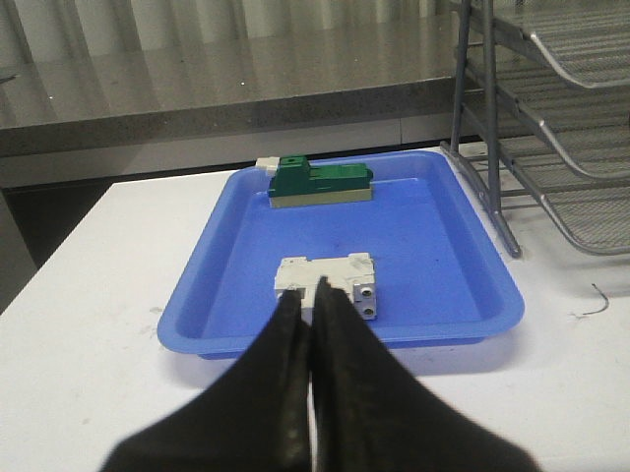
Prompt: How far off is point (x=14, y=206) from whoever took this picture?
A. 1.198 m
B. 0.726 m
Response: B. 0.726 m

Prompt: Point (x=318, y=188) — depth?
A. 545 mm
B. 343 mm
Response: A. 545 mm

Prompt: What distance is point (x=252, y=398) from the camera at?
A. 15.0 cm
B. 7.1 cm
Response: B. 7.1 cm

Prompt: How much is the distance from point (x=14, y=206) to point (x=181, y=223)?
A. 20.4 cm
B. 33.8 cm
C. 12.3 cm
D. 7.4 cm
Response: B. 33.8 cm

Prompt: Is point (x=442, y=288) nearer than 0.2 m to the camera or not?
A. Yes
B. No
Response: B. No

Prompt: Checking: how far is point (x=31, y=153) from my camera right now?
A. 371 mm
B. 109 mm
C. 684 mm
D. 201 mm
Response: C. 684 mm

